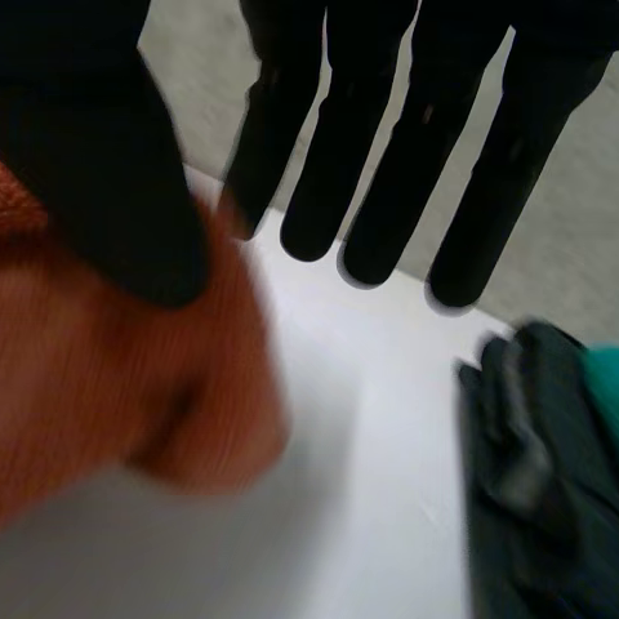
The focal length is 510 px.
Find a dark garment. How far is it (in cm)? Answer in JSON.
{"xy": [562, 547], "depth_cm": 17.9}
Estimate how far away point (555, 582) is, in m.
0.172
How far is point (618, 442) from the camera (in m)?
0.229
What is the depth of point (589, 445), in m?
0.228
